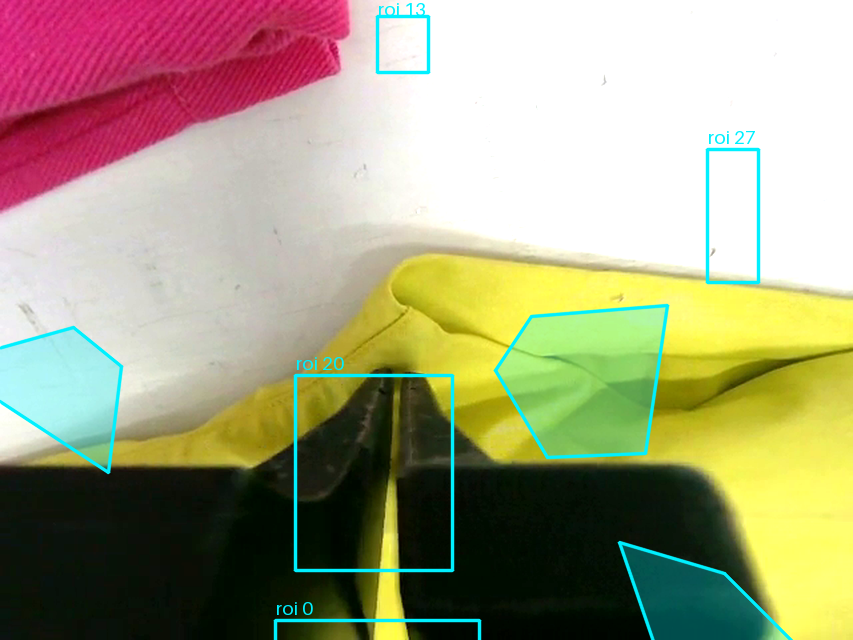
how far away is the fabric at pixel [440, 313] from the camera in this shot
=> 15.7 cm.
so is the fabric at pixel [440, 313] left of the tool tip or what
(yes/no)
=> No.
